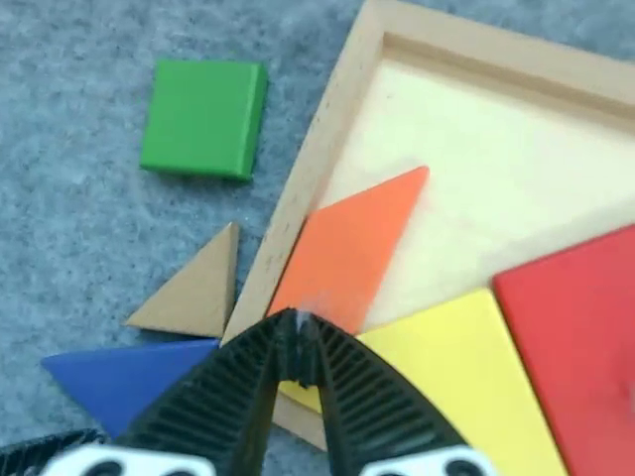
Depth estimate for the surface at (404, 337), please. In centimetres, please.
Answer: 11.7 centimetres.
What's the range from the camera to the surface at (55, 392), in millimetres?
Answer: 153 millimetres.
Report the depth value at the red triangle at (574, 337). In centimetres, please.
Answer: 10.8 centimetres.
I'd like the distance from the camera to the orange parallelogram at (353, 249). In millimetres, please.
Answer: 121 millimetres.
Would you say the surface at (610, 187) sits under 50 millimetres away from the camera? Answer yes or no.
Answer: No.
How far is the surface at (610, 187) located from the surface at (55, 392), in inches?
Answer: 7.1 inches.
